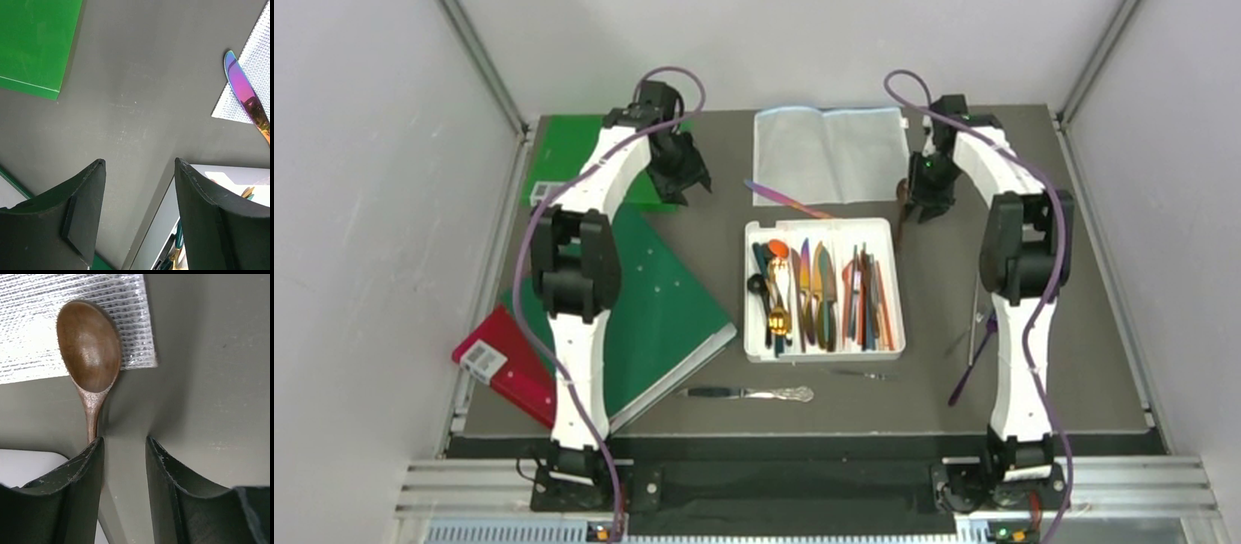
Query: depth check: the surface at [266, 449] beyond the brown wooden spoon located at [89, 344]? (Y/N)
Result: Y
Query: depth check: the surface at [8, 299] beyond the surface at [31, 363]? (Y/N)
Result: N
Query: depth check: the surface at [215, 517] beyond the surface at [214, 487]? (Y/N)
Result: N
Query: depth check: the surface at [134, 399] beyond the surface at [55, 491]? (Y/N)
Result: Y
Query: What's the as-the-crow-flies distance from the surface at [31, 363] to the brown wooden spoon located at [89, 344]?
Result: 47 millimetres
